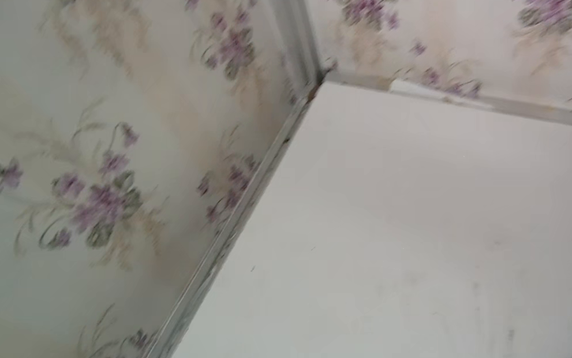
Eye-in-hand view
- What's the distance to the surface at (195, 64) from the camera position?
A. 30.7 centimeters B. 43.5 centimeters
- B. 43.5 centimeters
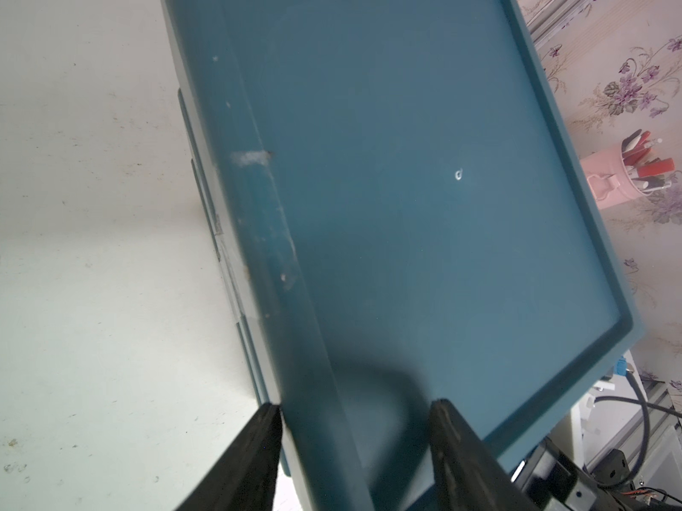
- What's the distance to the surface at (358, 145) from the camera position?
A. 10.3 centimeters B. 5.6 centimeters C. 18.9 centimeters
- A. 10.3 centimeters
